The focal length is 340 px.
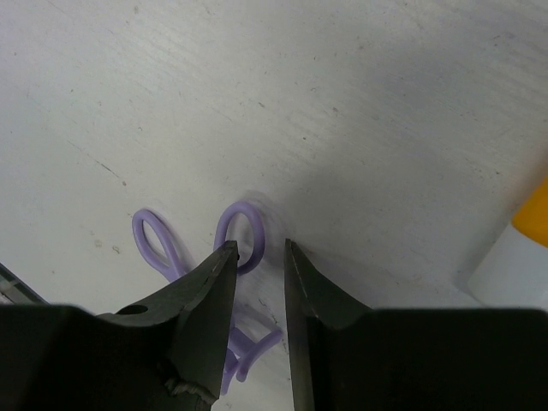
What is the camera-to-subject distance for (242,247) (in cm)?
16.0

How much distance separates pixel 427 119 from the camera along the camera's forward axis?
10.8 centimetres

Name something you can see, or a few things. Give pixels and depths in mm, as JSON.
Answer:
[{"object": "orange-white bottle", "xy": [525, 247], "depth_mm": 97}]

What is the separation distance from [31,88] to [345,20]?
0.559ft

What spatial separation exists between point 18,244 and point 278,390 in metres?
0.219

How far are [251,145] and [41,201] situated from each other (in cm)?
16.4

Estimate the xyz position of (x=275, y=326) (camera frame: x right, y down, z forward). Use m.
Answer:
(0.001, 0.060, 0.172)

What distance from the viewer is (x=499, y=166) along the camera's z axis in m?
0.105

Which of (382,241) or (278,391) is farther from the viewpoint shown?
(278,391)

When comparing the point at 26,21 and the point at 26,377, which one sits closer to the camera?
the point at 26,377

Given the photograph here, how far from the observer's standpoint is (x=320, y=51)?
0.113 metres

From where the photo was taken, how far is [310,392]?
6.8 cm

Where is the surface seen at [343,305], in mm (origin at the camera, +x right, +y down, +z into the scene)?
(16, 22, 79)

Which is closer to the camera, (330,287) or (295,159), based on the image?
(330,287)

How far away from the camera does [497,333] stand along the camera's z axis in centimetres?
3.2

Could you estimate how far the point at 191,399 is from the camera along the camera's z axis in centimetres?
7.9

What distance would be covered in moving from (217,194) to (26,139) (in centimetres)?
13.3

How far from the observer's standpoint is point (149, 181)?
0.557 ft
